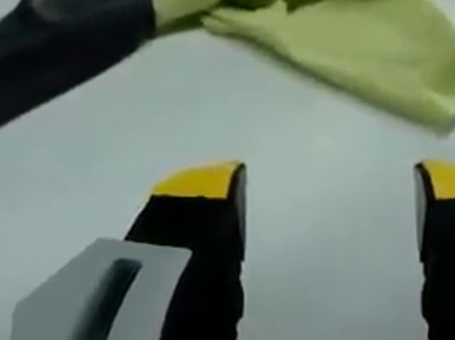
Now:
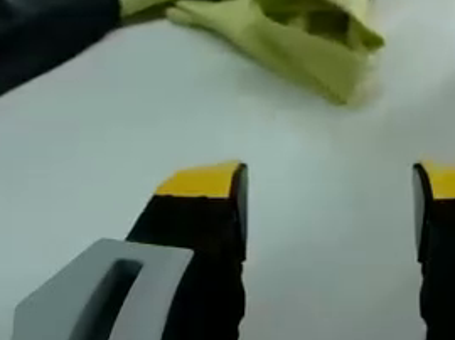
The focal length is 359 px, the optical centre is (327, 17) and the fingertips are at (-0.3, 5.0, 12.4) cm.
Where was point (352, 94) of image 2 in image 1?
[389, 99]
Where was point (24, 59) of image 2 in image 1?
[58, 70]
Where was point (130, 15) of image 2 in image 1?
[166, 25]
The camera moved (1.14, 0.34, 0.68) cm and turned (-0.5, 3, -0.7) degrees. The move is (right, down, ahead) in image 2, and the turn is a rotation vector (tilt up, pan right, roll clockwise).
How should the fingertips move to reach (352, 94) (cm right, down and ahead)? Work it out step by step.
In image 1: (389, 99)
Lens distortion: small
Corrected for the turn = (389, 99) rotated by (0.5, -3, 0.7) degrees = (369, 96)
Disparity in x = 369 − 352 = 17 px
Pixels from centre = 369 − 327 = 42 px
Depth = (focal length × move right − pixels from centre × move ahead) / disparity = (359 × 1.14 − 42 × 0.68) / 17 = (409.26 − 28.56) / 17 = 380.7 / 17 = 22.4 cm
Right of the camera = (x − centre x) × depth / focal length = (352 − 327) × 22.4 / 359 = 1.6 cm
Down from the camera = (y − centre y) × depth / focal length = (94 − 17) × 22.4 / 359 = 4.8 cm
Offset = (right, down, depth) − fingertips = (1.6, 4.8, 22.4) − (-0.3, 5.0, 12.4) = (1.9, -0.2, 10.0) cm
If I closed now, would that point be between the fingertips? no
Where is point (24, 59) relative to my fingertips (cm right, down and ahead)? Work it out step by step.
In image 1: (58, 70)
Lens distortion: too large to triangulate
Depth by eye ≈ 16.8 cm
Right of the camera ≈ -19.5 cm
Down from the camera ≈ 2.7 cm
Offset = (right, down, depth) − fingertips = (-19.5, 2.7, 16.8) − (-0.3, 5.0, 12.4) = (-19.2, -2.3, 4.4) cm
If I closed now, would that point be between the fingertips? no
